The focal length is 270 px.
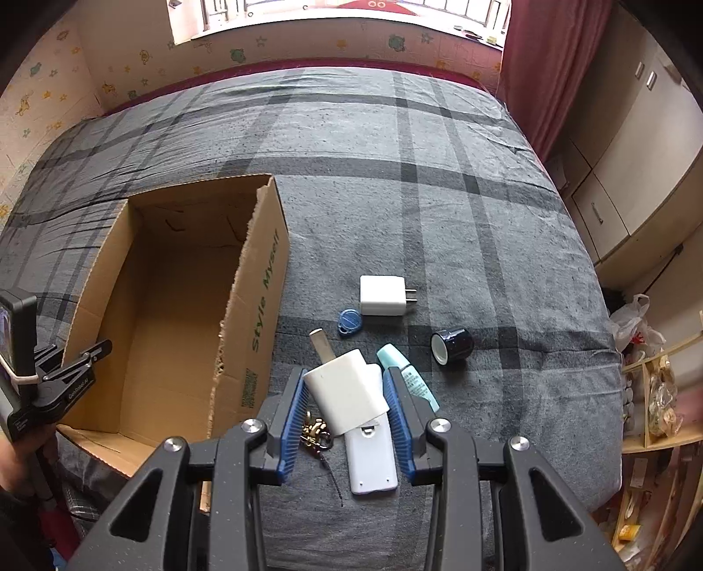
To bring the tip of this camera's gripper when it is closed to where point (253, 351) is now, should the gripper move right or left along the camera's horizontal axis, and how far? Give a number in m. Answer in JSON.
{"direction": "left", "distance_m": 0.081}

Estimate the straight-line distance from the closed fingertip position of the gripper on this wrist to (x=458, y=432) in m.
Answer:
0.067

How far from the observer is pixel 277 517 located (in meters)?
0.208

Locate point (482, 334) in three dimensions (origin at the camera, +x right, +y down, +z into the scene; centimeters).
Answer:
(16.4, 3.6, 29.7)

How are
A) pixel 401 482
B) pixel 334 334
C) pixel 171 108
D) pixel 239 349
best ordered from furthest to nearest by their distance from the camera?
pixel 171 108 → pixel 334 334 → pixel 401 482 → pixel 239 349

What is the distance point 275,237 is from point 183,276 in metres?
0.162

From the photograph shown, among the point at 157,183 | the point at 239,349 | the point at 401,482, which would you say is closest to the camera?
the point at 239,349

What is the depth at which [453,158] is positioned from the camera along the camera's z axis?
443 millimetres

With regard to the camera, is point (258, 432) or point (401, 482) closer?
point (258, 432)

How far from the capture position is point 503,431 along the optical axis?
0.247m

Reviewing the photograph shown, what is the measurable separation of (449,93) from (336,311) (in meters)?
0.747

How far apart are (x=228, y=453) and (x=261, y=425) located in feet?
0.050

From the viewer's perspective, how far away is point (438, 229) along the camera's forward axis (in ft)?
1.190

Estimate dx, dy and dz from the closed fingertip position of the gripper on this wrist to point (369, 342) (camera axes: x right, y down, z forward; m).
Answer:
(0.024, 0.004, 0.166)

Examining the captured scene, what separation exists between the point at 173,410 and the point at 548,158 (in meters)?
1.564

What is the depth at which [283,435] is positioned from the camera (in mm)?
74

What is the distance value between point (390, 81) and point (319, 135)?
366 millimetres

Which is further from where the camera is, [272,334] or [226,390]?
[272,334]

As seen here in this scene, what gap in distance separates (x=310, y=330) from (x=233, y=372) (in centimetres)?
12.6

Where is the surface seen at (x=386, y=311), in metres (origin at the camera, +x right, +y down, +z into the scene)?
(0.044, 0.007, 0.301)

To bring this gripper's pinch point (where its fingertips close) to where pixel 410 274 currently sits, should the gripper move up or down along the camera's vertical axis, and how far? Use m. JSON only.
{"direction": "up", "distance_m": 0.075}

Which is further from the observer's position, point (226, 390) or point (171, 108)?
point (171, 108)

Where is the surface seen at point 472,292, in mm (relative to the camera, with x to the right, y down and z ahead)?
(160, -16, 319)

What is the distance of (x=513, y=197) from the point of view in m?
0.407

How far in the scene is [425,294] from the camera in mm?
319

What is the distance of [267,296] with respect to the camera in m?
0.257

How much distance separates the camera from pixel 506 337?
0.292 metres
